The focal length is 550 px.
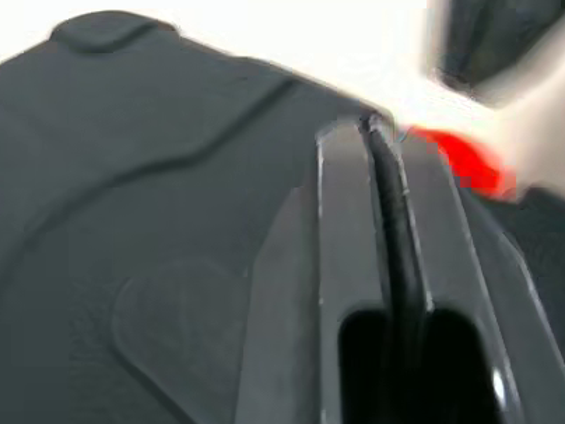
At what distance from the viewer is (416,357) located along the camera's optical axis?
0.200 feet

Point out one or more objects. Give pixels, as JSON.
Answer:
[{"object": "latch", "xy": [463, 160]}]

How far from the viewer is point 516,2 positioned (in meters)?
0.10

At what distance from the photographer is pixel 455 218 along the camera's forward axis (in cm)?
6.6

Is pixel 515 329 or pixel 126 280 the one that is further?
pixel 126 280

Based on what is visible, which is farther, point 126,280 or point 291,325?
point 126,280

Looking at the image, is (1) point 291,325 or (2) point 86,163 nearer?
(1) point 291,325

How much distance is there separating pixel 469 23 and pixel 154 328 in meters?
0.12

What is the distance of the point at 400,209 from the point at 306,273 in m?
0.01

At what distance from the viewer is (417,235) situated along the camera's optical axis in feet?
0.21

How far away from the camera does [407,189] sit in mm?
69

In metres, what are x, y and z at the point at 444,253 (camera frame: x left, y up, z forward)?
(-0.018, -0.005, 0.061)

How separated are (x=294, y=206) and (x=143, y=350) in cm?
11.1

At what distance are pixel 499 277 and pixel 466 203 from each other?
0.01 metres

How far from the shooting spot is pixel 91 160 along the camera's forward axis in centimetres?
22.1

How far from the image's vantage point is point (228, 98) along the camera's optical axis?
0.771ft

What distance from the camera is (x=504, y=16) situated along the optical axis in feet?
0.34

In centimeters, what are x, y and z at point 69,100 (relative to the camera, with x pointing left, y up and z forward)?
(9.3, 4.9, 24.7)
